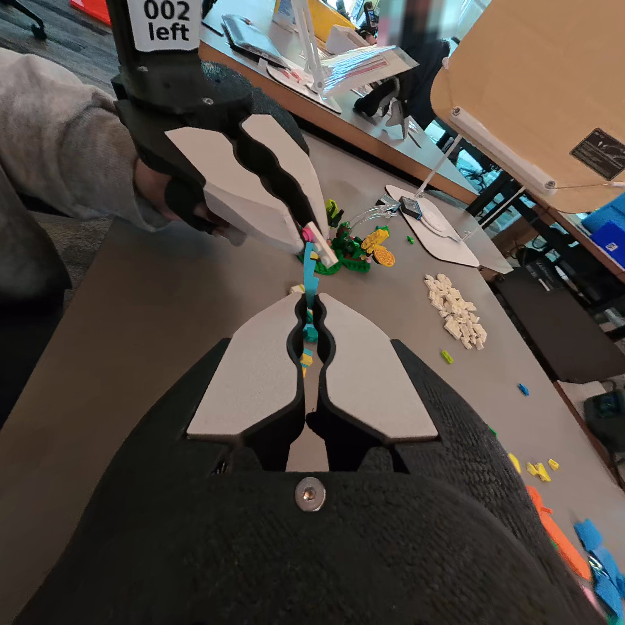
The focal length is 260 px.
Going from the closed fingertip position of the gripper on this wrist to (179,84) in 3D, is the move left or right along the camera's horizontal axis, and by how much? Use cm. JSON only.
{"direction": "left", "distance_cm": 7.5}

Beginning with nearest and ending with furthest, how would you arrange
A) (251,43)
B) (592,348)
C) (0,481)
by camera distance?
1. (0,481)
2. (592,348)
3. (251,43)

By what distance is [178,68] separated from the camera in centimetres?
15.7

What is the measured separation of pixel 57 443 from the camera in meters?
0.13

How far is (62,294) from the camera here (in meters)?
0.32

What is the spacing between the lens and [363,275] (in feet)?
1.12

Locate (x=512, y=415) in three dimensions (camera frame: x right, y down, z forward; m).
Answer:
(0.236, 0.121, 0.309)

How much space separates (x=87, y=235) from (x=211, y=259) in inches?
43.72

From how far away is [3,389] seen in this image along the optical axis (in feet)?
0.74

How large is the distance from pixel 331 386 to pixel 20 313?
356 mm

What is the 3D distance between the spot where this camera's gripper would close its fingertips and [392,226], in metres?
0.39

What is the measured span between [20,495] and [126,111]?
0.19m

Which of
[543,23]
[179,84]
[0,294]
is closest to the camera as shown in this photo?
[179,84]

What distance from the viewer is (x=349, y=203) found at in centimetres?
44.5

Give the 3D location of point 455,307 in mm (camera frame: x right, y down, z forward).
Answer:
(202, -7, 370)

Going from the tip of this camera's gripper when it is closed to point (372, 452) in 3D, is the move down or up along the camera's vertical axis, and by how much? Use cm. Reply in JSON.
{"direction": "down", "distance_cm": 4.0}

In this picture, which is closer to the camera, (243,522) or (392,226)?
(243,522)

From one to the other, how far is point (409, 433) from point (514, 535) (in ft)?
0.08

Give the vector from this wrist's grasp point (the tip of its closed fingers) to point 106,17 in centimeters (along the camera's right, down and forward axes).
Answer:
(-161.0, -230.1, 191.0)

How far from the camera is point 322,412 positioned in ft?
0.24

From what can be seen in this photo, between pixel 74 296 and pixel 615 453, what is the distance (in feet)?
2.03

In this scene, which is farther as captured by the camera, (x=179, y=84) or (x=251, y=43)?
(x=251, y=43)

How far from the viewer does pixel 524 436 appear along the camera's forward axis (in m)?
0.30

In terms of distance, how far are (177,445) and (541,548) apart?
0.07m

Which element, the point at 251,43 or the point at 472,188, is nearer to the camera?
the point at 251,43

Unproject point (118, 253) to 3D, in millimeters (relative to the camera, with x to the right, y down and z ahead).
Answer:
(-153, -46, 207)

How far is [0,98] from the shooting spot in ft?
0.57
